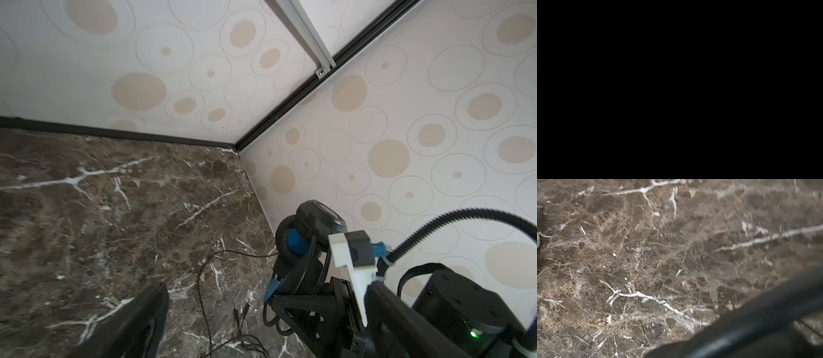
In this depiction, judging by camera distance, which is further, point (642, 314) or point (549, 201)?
point (549, 201)

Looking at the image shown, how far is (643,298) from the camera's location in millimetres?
337

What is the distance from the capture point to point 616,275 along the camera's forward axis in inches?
13.99

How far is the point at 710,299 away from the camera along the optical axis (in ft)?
1.081

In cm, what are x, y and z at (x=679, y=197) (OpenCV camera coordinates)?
(-0.6, -13.4, 39.9)

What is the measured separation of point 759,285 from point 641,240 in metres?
0.217

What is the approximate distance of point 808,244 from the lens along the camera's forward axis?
1.142 feet

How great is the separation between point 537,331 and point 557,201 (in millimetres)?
297

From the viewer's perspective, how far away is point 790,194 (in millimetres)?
379

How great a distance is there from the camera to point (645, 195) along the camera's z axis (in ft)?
1.339

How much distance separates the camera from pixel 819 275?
0.076 metres

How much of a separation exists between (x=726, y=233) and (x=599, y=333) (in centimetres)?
28.5

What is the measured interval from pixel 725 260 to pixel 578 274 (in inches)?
11.29

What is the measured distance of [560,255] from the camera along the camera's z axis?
38.0cm

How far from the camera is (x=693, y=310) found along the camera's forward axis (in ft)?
1.067

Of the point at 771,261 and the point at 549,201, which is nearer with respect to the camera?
the point at 771,261

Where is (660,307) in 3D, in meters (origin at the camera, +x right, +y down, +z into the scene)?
(-0.036, 0.065, 0.330)

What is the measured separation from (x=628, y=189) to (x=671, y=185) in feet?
0.314

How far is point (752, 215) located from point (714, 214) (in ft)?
0.205

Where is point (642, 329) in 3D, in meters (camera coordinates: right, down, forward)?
(-0.067, 0.100, 0.320)

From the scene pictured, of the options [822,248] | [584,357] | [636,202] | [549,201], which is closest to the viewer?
[584,357]

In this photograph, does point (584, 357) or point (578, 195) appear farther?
point (578, 195)

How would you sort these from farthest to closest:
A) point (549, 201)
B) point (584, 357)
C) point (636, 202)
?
point (549, 201)
point (636, 202)
point (584, 357)
